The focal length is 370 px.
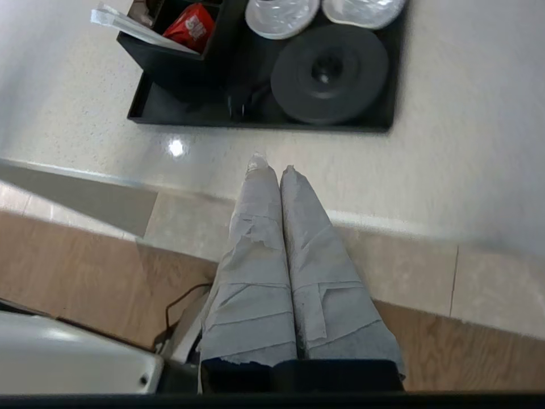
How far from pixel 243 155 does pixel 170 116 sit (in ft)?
0.43

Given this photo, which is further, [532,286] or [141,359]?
[532,286]

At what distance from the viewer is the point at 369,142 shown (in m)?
0.41

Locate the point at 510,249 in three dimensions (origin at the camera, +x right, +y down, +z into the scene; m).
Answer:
(0.214, 0.041, 0.340)

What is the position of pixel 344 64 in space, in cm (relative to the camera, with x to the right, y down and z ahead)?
(8.1, -16.0, 42.0)

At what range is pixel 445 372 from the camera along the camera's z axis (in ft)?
3.52

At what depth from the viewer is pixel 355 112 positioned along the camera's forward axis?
40.1cm

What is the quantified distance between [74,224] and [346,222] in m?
1.57

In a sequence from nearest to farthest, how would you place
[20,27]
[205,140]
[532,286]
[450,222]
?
1. [450,222]
2. [205,140]
3. [20,27]
4. [532,286]

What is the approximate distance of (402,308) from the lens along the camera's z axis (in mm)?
1167

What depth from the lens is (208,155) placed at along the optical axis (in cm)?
45.8

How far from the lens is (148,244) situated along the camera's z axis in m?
1.47

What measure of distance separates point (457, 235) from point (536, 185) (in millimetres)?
84

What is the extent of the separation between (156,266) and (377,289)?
0.84 metres

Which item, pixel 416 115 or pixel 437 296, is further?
pixel 437 296

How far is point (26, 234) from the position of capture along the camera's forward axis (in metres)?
1.68

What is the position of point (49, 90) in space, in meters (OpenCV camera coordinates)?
(-0.371, -0.190, 0.574)

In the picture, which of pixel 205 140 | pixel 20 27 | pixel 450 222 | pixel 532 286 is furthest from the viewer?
pixel 532 286

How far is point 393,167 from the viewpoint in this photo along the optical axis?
0.39 m

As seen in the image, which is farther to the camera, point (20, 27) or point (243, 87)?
point (20, 27)

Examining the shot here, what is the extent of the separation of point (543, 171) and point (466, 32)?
0.18 meters

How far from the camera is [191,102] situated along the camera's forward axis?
486 mm

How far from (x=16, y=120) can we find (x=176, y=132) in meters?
0.31
